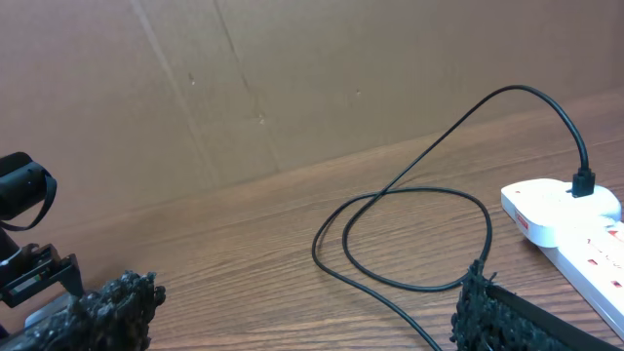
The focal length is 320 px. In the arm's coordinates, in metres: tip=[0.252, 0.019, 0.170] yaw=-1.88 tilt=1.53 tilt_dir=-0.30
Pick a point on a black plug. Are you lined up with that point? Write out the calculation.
Black plug: pixel (583, 181)
Going straight down, the gripper lands: below the picture
Gap right in the picture ≈ 0.200 m
Gap up in the picture ≈ 0.162 m
Picture right, in the arm's axes = (cos(yaw), sin(yaw)) = (cos(-1.88), sin(-1.88)) = (-0.304, -0.953)
Picture up, in the arm's axes = (-sin(yaw), cos(yaw)) = (0.953, -0.304)
Move = gap right × picture right + gap up × picture up = 0.200 × (-0.304, -0.953) + 0.162 × (0.953, -0.304) = (0.094, -0.240) m
New position = tip + move = (0.252, 0.019) + (0.094, -0.240) = (0.346, -0.221) m
Distance to move = √(0.094² + (-0.240)²) = 0.258 m
Lined up (within 0.02 m)? 0.258 ≥ 0.02, so no
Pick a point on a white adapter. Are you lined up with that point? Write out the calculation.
White adapter: pixel (570, 224)
Going straight down, the gripper lands: below the picture
Gap right in the picture ≈ 0.181 m
Gap up in the picture ≈ 0.146 m
Picture right, in the arm's axes = (cos(yaw), sin(yaw)) = (cos(-1.88), sin(-1.88)) = (-0.304, -0.953)
Picture up, in the arm's axes = (-sin(yaw), cos(yaw)) = (0.953, -0.304)
Move = gap right × picture right + gap up × picture up = 0.181 × (-0.304, -0.953) + 0.146 × (0.953, -0.304) = (0.084, -0.217) m
New position = tip + move = (0.252, 0.019) + (0.084, -0.217) = (0.336, -0.198) m
Distance to move = √(0.084² + (-0.217)²) = 0.233 m
Lined up (within 0.02 m)? 0.233 ≥ 0.02, so no
